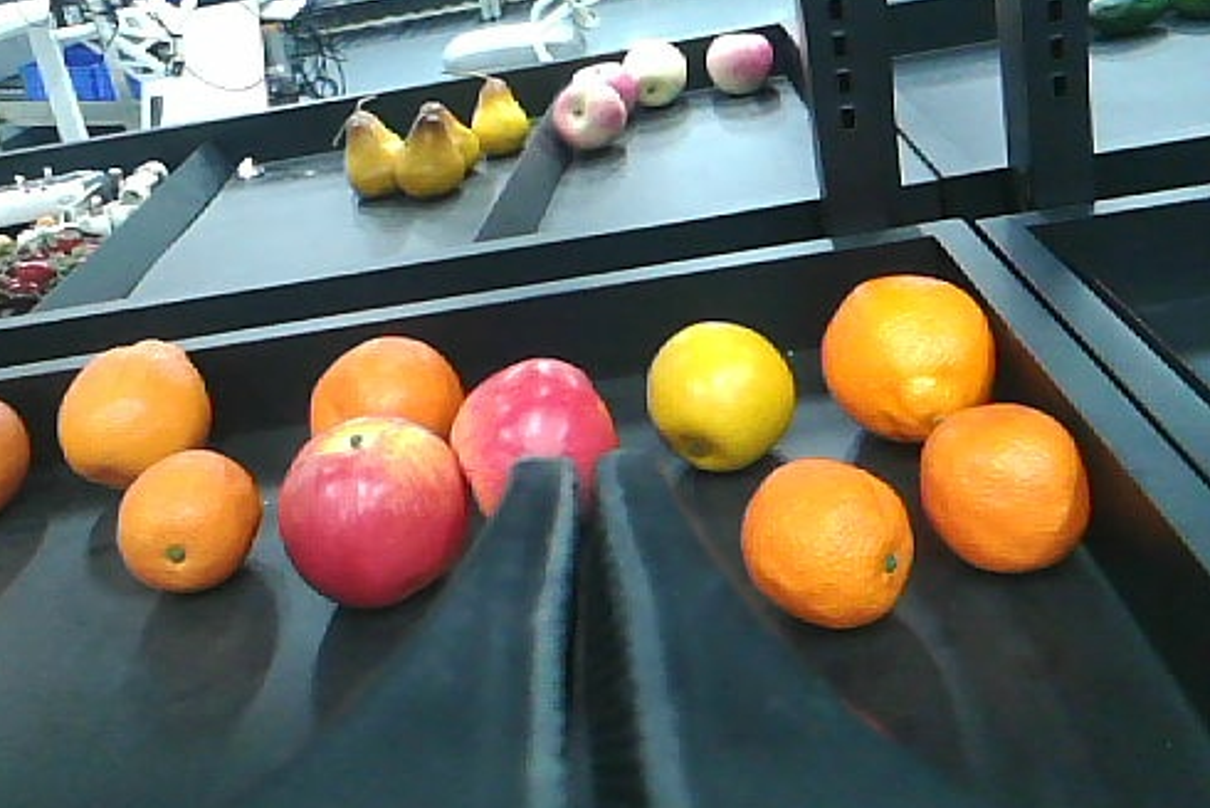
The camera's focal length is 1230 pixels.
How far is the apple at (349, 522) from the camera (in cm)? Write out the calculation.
True size: about 9.1 cm
Endpoints: (288, 553), (458, 468)
Size in pixels = sqrt((458 - 288)^2 + (553 - 468)^2) = 190 px
Depth = focal length * true size / size in pixels = 1230 * 9.1 / 190 = 58.9 cm
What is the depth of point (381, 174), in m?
1.414
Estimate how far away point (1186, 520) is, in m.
0.481
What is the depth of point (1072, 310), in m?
0.650
